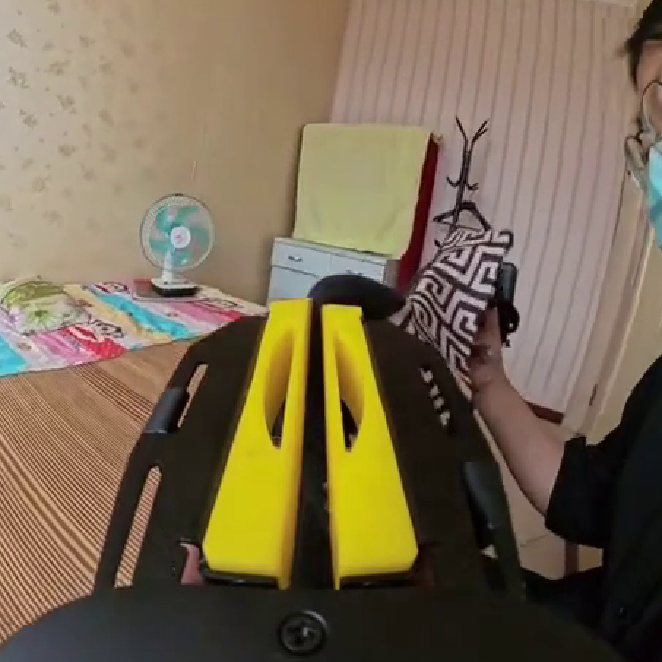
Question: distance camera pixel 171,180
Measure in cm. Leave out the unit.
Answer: 220.9

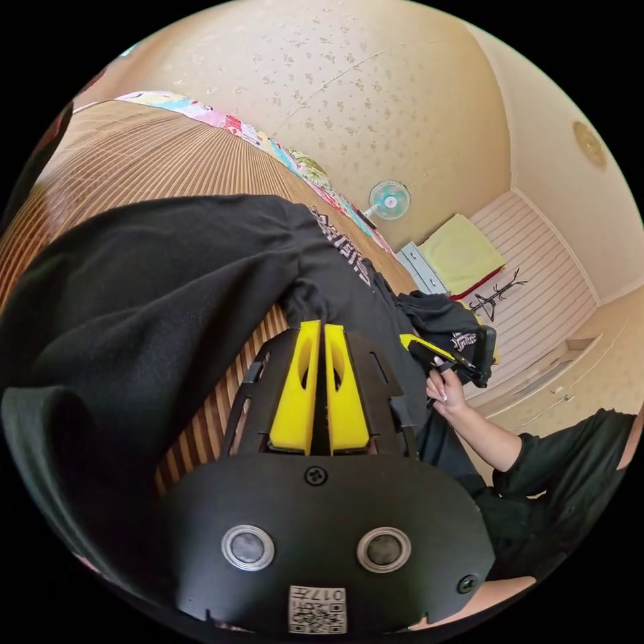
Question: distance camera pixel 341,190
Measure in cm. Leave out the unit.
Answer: 165.9

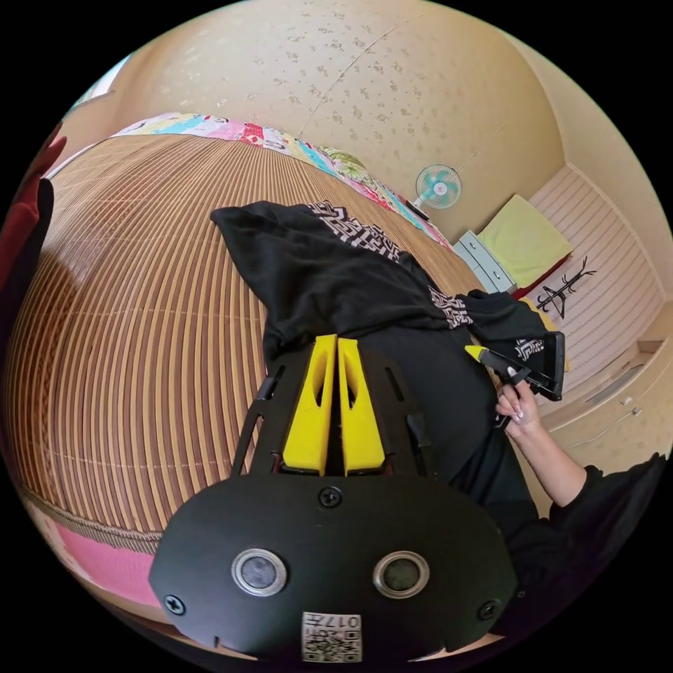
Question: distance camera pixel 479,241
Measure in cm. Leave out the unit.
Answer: 205.8

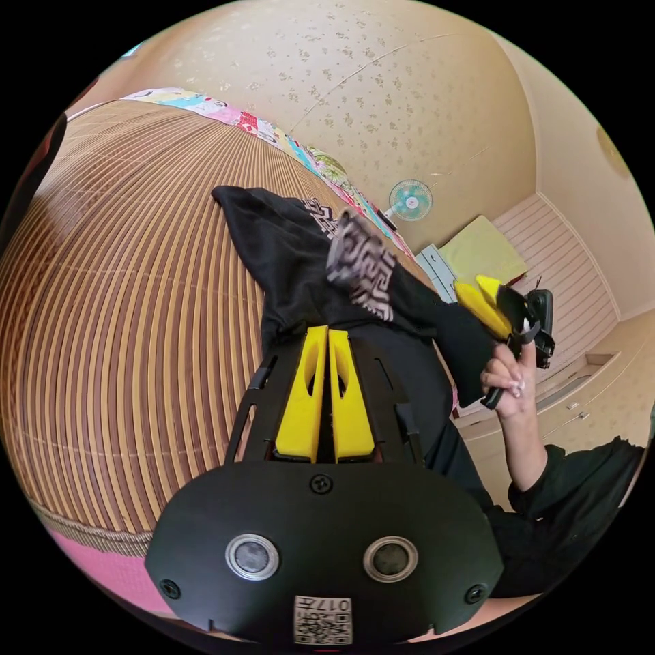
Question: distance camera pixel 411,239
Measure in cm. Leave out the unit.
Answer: 238.3

